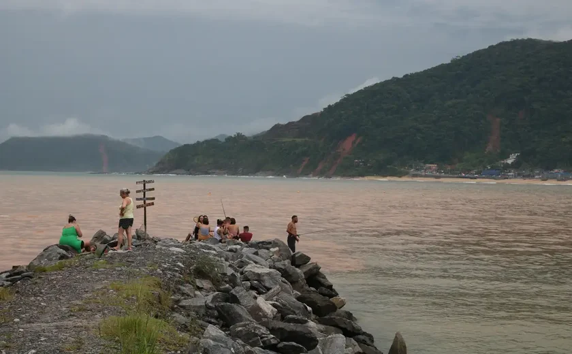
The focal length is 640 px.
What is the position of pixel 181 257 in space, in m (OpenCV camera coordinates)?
(-2.54, 1.96, 15.47)

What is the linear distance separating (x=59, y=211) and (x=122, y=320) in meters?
46.0

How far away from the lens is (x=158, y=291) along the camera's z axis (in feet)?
36.9

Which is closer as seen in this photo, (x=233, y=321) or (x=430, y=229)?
(x=233, y=321)

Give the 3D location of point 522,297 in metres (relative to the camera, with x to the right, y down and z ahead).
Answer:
(6.85, 3.50, 18.41)

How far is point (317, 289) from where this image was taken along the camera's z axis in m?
18.3

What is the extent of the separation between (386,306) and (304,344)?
25.2 ft

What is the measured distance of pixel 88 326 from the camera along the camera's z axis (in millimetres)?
8594

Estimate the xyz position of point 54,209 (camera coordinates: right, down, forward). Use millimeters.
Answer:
(-19597, 2742, 53875)

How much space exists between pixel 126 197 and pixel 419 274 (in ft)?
35.6

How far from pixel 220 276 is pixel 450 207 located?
53809 mm

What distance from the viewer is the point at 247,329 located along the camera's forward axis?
31.1 ft

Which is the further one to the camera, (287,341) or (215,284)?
(215,284)

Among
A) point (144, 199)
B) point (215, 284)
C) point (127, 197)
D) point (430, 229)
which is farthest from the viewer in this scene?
point (430, 229)

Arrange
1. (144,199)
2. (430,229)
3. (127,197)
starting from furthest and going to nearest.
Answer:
(430,229)
(144,199)
(127,197)

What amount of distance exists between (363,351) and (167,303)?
4.19m

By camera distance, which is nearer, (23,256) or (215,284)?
(215,284)

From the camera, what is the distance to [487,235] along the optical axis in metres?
36.0

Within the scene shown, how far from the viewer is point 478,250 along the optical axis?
29453mm

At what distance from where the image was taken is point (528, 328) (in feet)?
49.6

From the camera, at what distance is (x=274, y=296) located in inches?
536

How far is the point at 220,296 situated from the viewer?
11.2 meters

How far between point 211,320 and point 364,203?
6120 cm
